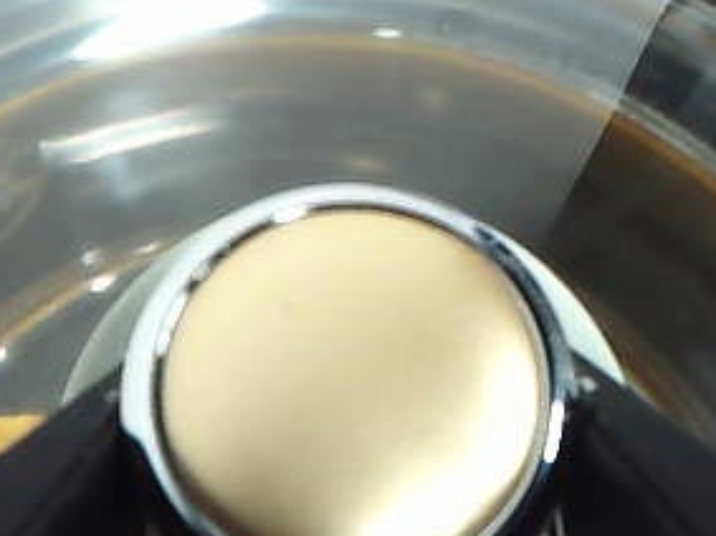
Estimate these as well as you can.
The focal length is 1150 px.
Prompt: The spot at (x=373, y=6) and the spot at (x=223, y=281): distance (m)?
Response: 0.114 metres

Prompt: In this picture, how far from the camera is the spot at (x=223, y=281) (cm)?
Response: 11.2 centimetres

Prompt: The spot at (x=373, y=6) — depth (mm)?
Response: 212 millimetres

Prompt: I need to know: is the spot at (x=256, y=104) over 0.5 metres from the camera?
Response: no

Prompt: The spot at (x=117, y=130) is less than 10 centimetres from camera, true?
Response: no

